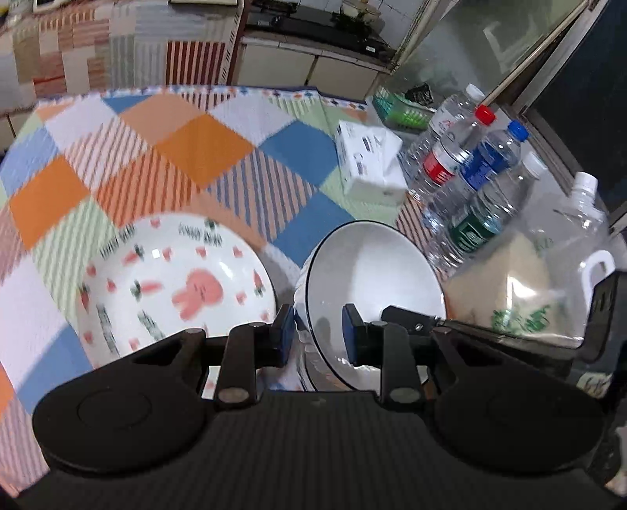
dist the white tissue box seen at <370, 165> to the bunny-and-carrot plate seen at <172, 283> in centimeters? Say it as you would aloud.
Thirty-two centimetres.
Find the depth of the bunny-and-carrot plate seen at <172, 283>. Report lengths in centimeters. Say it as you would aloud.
Twenty-eight centimetres.
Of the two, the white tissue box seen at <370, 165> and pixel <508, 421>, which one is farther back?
The white tissue box seen at <370, 165>.
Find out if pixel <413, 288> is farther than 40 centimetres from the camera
Nope.
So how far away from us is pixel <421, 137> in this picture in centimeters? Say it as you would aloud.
Forty-nine centimetres.
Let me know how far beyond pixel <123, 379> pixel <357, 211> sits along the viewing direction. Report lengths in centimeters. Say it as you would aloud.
Thirty-eight centimetres.
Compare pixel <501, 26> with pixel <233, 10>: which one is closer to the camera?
Pixel <501, 26>.
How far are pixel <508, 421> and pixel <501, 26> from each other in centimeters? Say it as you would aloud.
One hundred seven centimetres.
